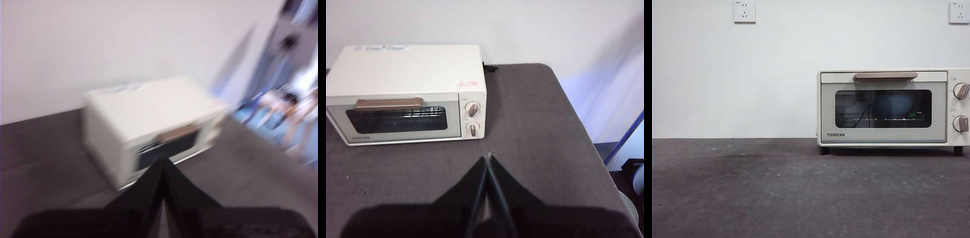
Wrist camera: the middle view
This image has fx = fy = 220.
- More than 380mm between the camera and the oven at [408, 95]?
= yes
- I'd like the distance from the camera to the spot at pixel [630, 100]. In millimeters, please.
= 1270
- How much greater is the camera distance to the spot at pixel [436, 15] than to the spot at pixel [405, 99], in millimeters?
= 268
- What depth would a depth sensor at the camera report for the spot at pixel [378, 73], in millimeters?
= 518
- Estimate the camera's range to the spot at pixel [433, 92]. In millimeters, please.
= 487
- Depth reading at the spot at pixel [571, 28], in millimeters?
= 865
